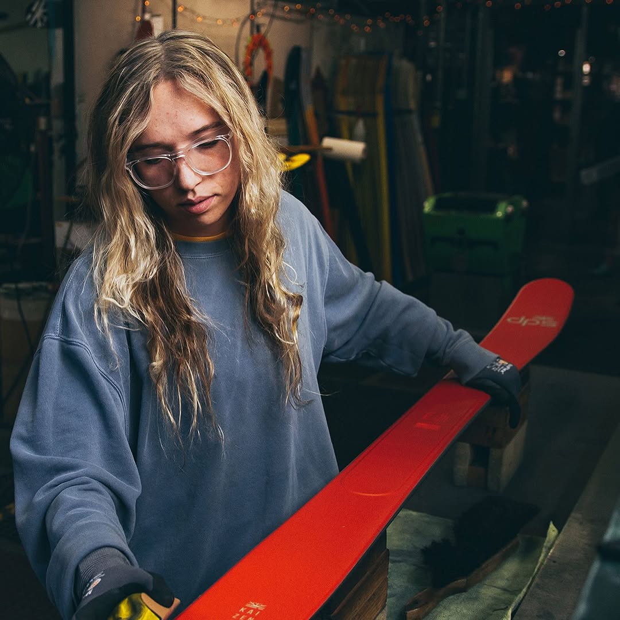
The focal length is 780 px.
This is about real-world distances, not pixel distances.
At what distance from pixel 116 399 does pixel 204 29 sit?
406cm

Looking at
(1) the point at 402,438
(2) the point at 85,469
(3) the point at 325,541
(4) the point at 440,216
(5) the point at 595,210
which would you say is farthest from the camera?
(5) the point at 595,210

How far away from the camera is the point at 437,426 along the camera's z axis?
1993 millimetres

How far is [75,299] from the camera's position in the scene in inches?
49.9

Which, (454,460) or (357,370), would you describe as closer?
(454,460)

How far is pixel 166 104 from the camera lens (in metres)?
1.30

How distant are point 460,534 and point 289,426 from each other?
3.89 feet

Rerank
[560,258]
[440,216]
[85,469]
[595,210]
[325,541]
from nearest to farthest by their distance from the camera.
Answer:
[85,469] → [325,541] → [440,216] → [560,258] → [595,210]

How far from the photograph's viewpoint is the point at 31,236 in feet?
13.3

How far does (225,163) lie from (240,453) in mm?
544

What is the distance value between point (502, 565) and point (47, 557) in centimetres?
162

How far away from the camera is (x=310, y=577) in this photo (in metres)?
1.31

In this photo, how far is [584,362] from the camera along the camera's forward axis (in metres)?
4.87

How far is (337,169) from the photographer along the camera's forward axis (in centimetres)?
575

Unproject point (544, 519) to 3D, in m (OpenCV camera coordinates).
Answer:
(0.84, 0.75, 2.80)

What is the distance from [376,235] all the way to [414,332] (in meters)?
4.56

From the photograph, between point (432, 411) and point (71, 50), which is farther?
point (71, 50)

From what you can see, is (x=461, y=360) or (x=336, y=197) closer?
(x=461, y=360)

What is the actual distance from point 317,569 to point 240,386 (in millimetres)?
364

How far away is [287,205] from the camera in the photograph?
5.38ft

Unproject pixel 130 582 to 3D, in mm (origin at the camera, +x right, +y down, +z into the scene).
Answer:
(-226, 343, 987)

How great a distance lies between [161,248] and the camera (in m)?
1.40

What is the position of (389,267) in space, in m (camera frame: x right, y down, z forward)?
(0.65, -0.35, 6.43)
